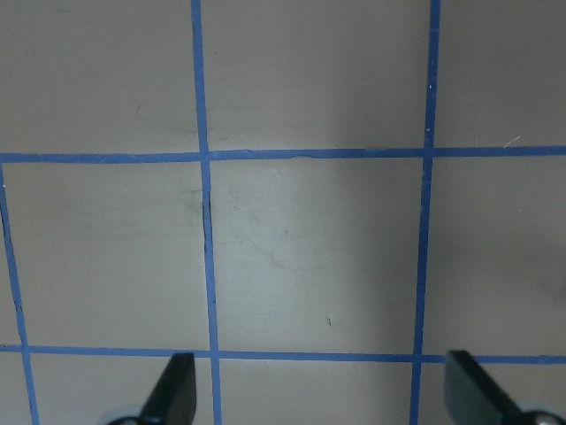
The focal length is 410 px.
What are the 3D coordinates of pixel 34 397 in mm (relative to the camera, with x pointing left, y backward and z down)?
(326, -524, 239)

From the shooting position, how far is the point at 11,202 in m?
0.475

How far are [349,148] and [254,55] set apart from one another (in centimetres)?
13.9

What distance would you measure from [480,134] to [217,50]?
11.37 inches

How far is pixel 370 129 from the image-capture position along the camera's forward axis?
43.3cm

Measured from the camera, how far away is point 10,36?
1.439ft

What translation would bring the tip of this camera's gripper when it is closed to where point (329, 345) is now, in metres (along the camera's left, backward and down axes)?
(-0.038, -0.323, 0.100)

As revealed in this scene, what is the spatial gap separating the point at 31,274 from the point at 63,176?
0.427ft

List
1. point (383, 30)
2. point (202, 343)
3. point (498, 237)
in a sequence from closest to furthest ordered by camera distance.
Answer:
point (383, 30)
point (498, 237)
point (202, 343)

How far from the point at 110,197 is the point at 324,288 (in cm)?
26.5

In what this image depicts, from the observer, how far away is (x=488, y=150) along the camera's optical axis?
1.407 feet

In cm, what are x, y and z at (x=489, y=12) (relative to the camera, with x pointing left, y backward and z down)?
(-20.1, -40.4, -19.7)

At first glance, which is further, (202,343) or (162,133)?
(202,343)

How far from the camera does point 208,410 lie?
0.511m

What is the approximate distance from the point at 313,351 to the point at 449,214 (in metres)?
0.222

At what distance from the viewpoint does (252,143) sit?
17.47 inches

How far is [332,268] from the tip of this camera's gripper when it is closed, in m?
0.307

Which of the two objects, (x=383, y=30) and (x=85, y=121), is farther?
(x=85, y=121)

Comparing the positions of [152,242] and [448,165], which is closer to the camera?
[448,165]

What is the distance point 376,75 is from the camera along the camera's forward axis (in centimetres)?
42.2

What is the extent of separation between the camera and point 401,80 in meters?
0.421

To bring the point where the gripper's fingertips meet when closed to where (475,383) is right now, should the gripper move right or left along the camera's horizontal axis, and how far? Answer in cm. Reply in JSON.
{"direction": "right", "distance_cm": 4.4}

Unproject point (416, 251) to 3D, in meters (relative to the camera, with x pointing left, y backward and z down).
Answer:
(-0.145, -0.455, 0.043)

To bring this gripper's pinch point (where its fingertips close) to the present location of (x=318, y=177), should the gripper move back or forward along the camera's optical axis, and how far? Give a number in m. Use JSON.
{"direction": "forward", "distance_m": 0.286}

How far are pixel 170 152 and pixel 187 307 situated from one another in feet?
0.599

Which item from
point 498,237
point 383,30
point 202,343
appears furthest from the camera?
point 202,343

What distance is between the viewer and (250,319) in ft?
1.586
